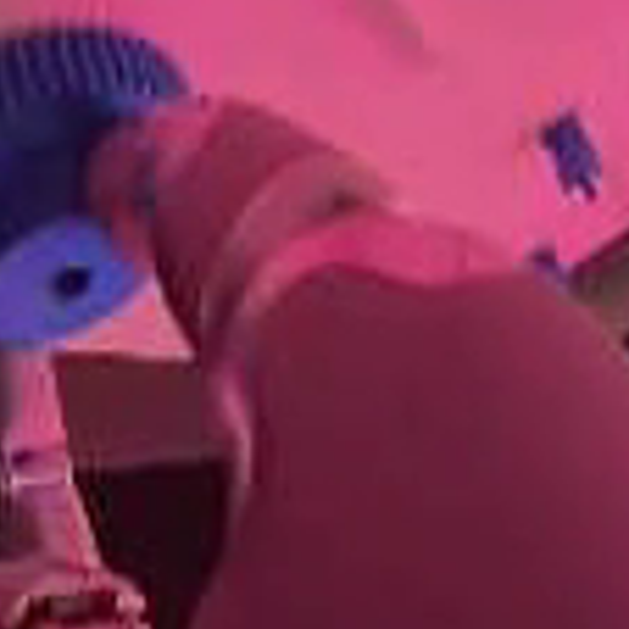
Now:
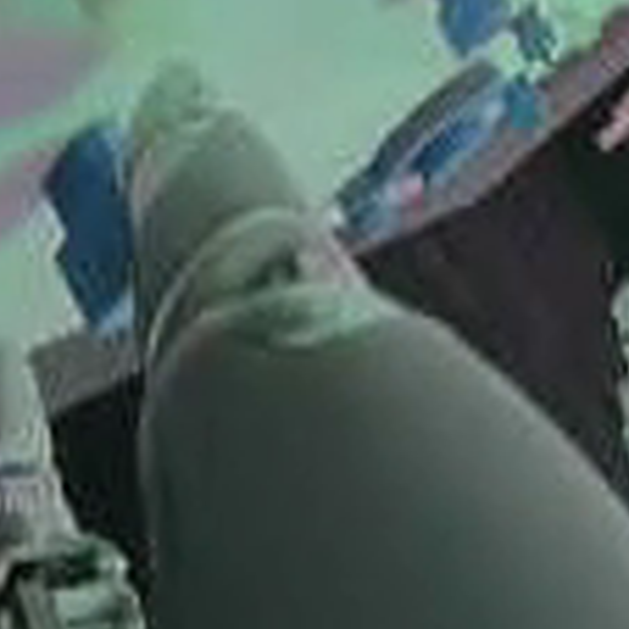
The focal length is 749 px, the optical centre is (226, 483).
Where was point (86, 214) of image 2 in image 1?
out of view
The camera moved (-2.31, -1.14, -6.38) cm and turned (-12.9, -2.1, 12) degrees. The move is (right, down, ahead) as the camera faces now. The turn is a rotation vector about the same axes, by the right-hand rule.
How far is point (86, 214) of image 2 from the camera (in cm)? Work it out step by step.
In image 1: out of view, so can't triangulate
Estimated depth ~ 11.9 cm
